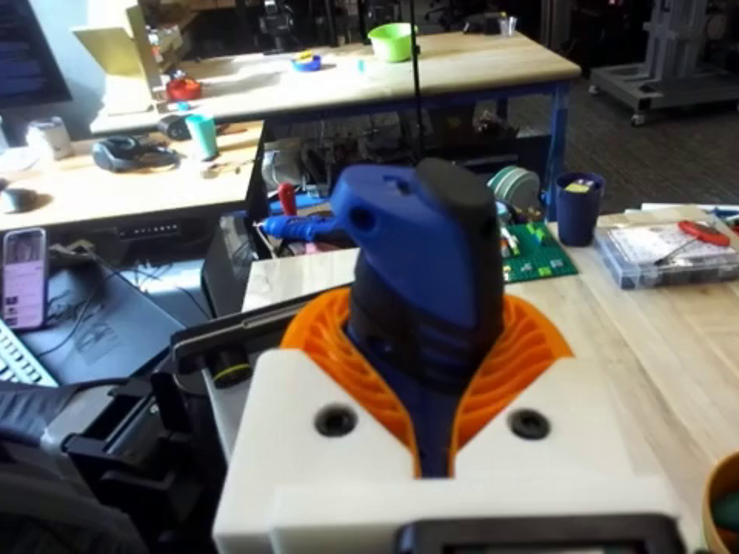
the point at [25, 434] camera range:
40.1 centimeters
the point at [439, 250] depth from viewpoint:
10.8 centimeters
the point at [368, 208] z-depth:
11.1 centimeters
estimated depth of the point at [207, 463]:
38.0 centimeters
